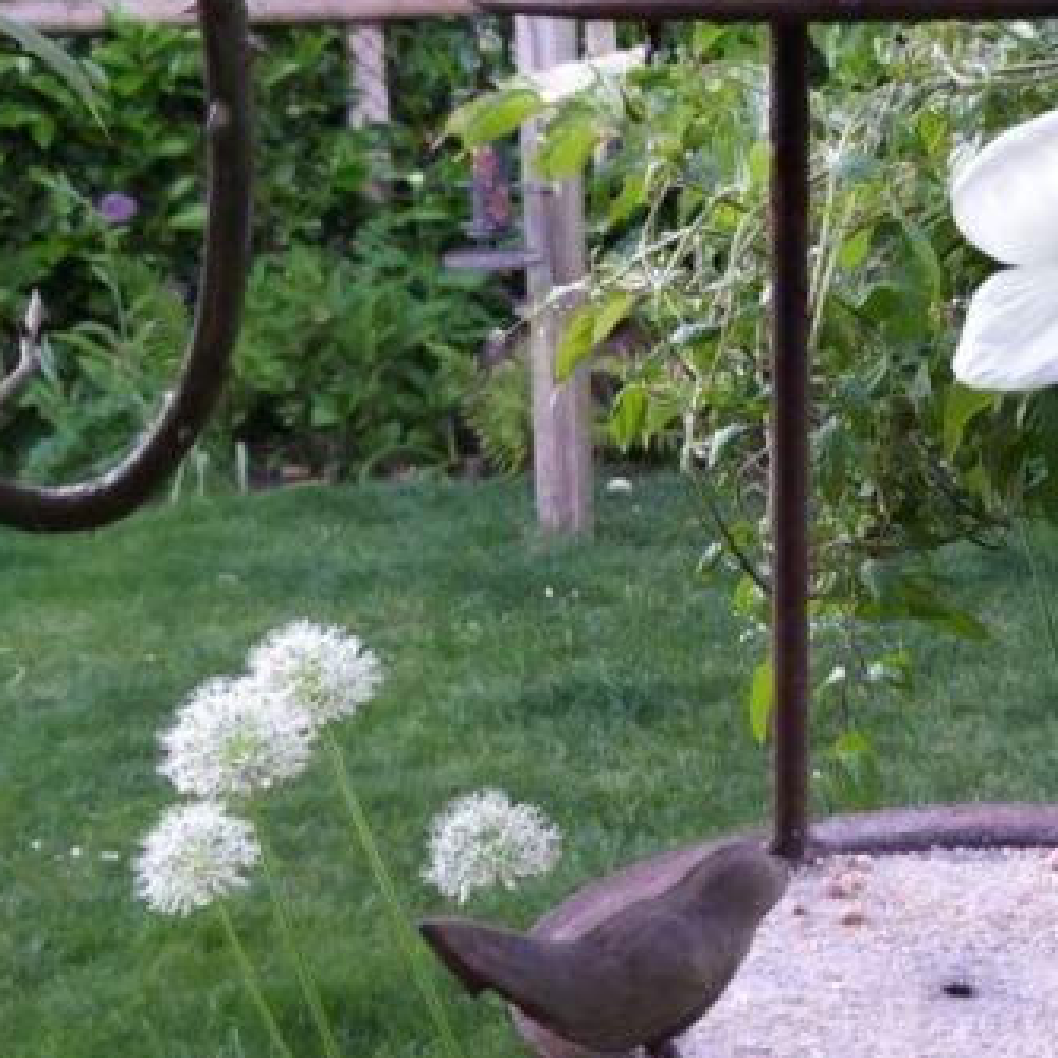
In this picture, how far from the camera is the perched bird sculpture at (627, 954)? Use cm. Roughly is fine. ~100 cm
